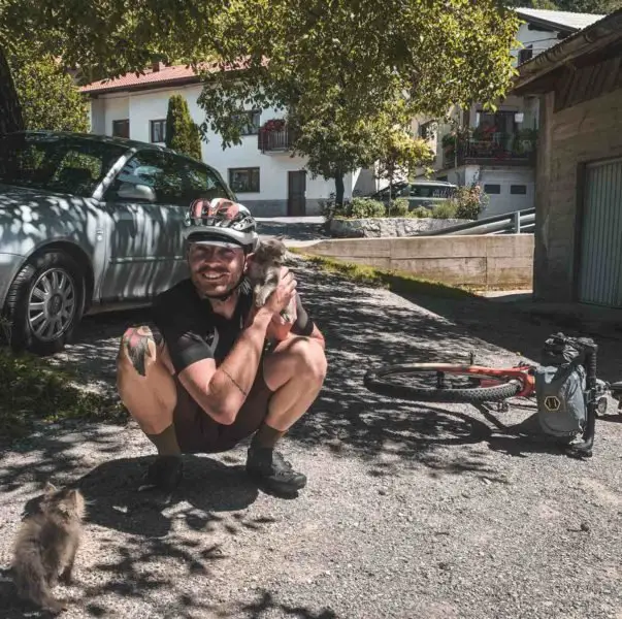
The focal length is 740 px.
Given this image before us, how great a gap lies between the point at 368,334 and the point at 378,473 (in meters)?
4.23

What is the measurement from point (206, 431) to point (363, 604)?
3.42 ft

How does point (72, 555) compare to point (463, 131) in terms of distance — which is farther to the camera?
point (463, 131)

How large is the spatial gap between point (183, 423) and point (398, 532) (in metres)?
1.09

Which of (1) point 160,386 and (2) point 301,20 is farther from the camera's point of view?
(2) point 301,20

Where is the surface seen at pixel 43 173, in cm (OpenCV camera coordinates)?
(-232, -118, 645)

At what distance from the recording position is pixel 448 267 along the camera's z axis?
1653 cm

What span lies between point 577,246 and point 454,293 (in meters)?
2.34

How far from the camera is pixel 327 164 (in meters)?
27.2

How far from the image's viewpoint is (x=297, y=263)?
1416 cm

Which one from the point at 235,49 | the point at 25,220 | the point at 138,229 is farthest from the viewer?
the point at 235,49

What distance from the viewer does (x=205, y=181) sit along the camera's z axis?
771cm

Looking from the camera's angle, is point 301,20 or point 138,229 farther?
point 301,20

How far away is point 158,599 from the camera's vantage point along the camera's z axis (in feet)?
8.87

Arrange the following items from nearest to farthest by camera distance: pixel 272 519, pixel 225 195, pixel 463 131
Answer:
pixel 272 519 < pixel 225 195 < pixel 463 131

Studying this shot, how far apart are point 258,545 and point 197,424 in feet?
1.93

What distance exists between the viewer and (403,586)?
2879mm

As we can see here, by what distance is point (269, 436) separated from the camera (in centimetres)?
349

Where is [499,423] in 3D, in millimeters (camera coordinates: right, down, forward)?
(1277, 771, 5023)

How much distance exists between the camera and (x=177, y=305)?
3.15 metres

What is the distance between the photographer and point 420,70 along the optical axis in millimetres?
12797

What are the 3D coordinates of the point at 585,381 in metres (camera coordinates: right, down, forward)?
(1.60, 0.42, 4.34)

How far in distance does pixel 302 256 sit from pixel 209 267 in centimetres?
1219
